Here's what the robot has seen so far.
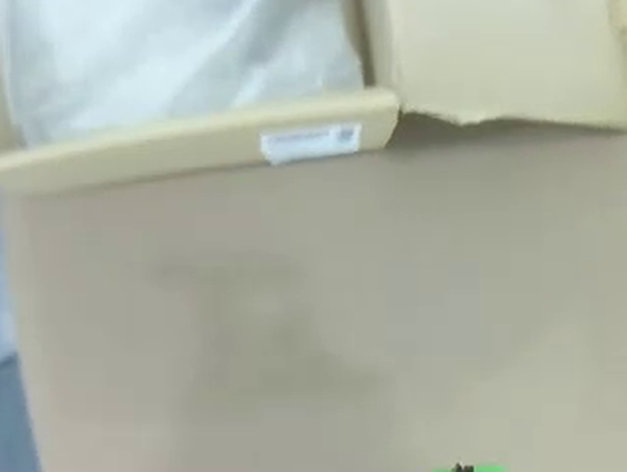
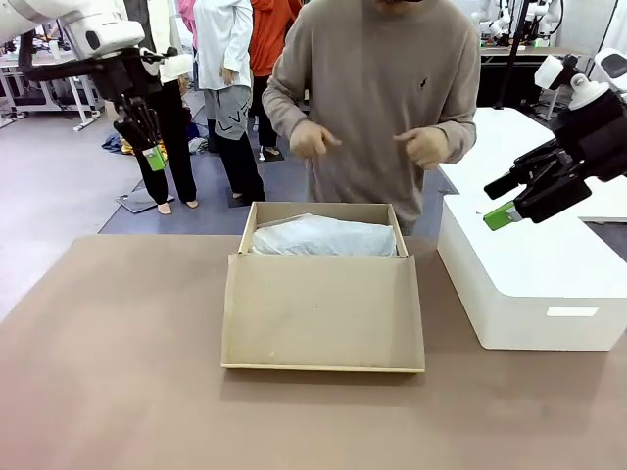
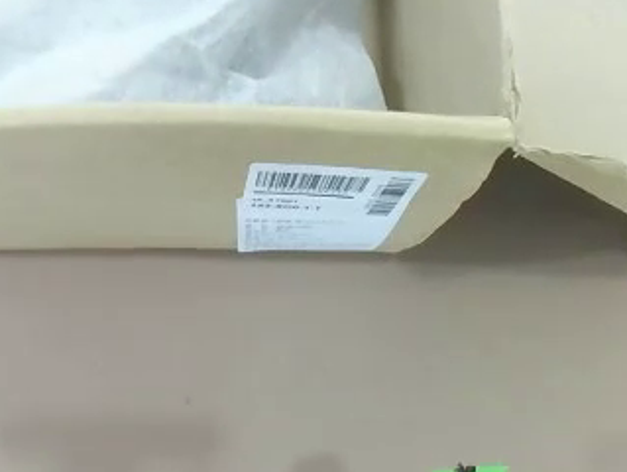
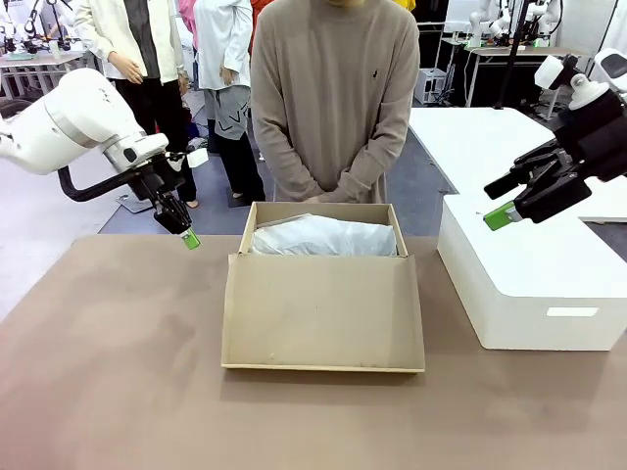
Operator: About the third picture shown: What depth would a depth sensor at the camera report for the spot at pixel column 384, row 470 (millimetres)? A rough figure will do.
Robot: approx. 266mm
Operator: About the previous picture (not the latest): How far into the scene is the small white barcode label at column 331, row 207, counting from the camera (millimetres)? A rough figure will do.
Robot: approx. 220mm
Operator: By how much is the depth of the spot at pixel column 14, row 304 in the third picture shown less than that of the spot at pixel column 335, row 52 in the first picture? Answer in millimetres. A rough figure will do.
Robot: 137mm
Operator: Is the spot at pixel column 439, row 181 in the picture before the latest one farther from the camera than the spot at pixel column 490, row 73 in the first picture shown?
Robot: no
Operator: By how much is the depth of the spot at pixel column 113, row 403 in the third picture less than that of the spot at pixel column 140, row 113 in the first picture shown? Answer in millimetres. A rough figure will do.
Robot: 99mm
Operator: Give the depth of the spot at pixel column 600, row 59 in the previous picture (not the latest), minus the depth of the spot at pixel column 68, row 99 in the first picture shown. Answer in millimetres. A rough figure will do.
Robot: -132mm
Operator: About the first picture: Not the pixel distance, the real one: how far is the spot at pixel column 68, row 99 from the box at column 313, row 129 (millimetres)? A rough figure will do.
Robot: approx. 133mm
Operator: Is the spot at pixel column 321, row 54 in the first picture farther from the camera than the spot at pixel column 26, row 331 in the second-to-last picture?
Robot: yes
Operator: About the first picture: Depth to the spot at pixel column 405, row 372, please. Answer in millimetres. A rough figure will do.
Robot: approx. 434mm
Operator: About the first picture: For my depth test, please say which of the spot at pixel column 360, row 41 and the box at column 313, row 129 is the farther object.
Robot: the spot at pixel column 360, row 41
